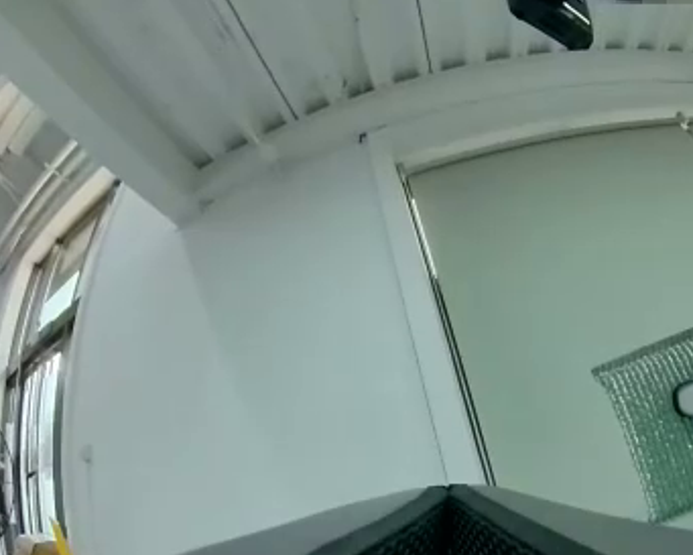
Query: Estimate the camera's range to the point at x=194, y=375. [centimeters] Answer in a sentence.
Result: The point at x=194, y=375 appears at a camera distance of 124.3 centimeters.
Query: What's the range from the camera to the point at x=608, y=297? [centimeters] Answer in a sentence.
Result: The estimated depth of the point at x=608, y=297 from the camera is 90.5 centimeters.
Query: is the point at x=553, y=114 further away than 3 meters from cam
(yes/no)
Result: no
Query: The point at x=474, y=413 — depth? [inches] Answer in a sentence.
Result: The point at x=474, y=413 is at a depth of 36.2 inches.
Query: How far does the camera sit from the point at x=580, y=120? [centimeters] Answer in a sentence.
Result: The point at x=580, y=120 lies at roughly 119.2 centimeters from the camera.
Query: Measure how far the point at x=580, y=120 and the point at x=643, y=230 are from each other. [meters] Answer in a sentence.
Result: The segment joining the point at x=580, y=120 and the point at x=643, y=230 has a length of 0.640 meters.
